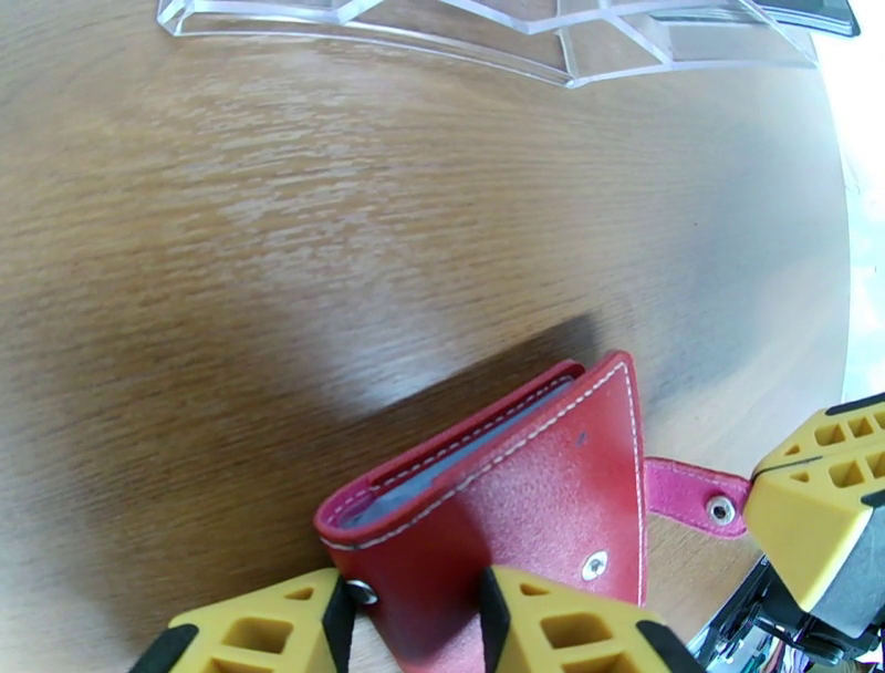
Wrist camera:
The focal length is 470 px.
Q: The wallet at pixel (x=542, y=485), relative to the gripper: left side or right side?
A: right
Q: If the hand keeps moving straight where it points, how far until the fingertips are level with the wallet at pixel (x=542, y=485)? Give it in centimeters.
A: 0.8 centimeters
